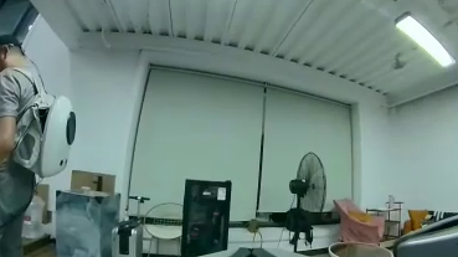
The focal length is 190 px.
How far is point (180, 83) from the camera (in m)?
2.529
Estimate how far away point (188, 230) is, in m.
1.450
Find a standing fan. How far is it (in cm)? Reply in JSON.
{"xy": [309, 180], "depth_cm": 214.5}
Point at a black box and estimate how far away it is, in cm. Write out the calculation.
Pixel: (207, 215)
Edge pixels: (183, 218), (229, 220)
Size in pixels = √((229 - 183)² + (220 - 218)²) = 46 px
Physical size ≈ 38.4 cm
Distance = focal length × physical size / size in pixels = 190 × 38.4 / 46 = 158.6 cm
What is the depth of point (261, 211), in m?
2.702
